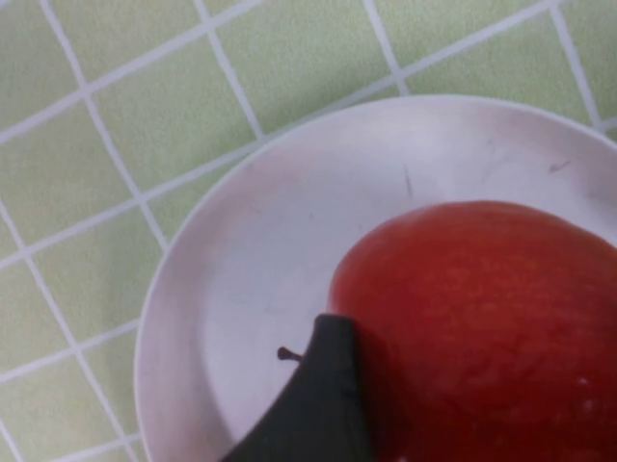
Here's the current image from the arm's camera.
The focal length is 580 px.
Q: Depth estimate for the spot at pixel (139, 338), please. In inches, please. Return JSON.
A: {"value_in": 7.9}
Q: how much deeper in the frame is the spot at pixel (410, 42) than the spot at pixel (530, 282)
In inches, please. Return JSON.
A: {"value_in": 3.7}
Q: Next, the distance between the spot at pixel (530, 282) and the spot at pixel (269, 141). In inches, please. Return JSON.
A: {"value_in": 4.9}
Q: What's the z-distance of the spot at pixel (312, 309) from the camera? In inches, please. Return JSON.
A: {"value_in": 8.1}
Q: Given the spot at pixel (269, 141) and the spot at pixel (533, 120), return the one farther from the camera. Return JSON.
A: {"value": "spot at pixel (269, 141)"}
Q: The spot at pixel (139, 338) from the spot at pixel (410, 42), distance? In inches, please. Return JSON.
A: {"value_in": 5.2}
